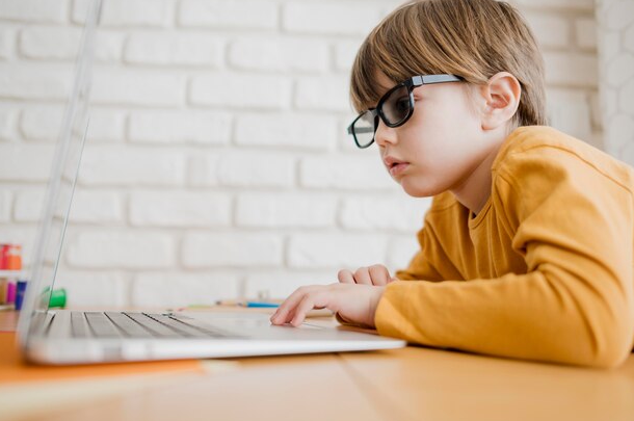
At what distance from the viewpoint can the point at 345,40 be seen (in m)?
1.43

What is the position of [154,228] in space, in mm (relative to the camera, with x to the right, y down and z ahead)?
(-405, 44, 1338)

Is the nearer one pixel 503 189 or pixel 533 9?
pixel 503 189

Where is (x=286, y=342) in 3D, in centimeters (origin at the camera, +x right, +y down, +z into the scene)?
(-3, 11, 45)

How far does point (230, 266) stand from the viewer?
1.34 metres

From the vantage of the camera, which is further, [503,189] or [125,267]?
[125,267]

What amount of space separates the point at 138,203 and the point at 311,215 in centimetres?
43

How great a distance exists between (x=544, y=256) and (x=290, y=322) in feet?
1.05

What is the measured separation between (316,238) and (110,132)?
1.91 feet

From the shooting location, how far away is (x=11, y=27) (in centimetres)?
137

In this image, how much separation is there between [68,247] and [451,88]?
0.98 meters

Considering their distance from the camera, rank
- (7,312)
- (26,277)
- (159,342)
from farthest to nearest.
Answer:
(26,277), (7,312), (159,342)

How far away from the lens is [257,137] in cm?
138

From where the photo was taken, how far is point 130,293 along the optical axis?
132cm

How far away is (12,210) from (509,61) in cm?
117

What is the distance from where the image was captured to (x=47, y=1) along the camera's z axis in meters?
1.39

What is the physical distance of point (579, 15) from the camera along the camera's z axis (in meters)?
1.47

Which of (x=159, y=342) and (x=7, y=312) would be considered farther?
(x=7, y=312)

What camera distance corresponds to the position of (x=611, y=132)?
4.54 ft

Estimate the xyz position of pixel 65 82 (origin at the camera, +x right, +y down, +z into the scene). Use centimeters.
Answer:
(-64, -32, 137)

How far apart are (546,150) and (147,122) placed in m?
1.04

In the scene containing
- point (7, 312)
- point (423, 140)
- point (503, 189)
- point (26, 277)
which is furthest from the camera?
point (26, 277)

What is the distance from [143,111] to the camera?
137cm
